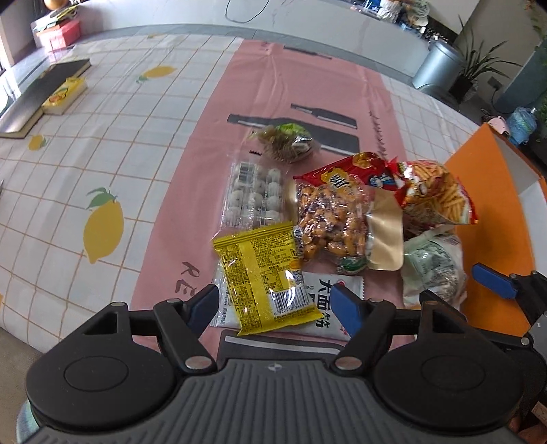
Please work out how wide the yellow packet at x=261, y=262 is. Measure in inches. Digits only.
2.3

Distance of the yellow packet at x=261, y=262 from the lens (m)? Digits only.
0.207

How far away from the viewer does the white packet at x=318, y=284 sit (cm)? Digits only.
22.2

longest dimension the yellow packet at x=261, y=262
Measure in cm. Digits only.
8.5

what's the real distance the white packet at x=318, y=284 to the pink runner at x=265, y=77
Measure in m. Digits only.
0.325

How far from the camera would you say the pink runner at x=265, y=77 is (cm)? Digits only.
35.6

